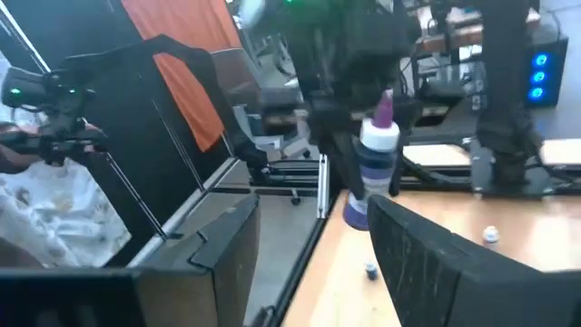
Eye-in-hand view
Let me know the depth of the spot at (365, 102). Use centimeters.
25.4 centimeters
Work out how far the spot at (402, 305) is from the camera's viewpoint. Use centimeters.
8.0 centimeters
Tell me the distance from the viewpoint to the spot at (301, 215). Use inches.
75.8 inches
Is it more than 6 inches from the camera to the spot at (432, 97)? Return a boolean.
True
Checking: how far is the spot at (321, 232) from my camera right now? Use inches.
25.8 inches
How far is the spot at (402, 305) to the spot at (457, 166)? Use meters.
0.673 meters
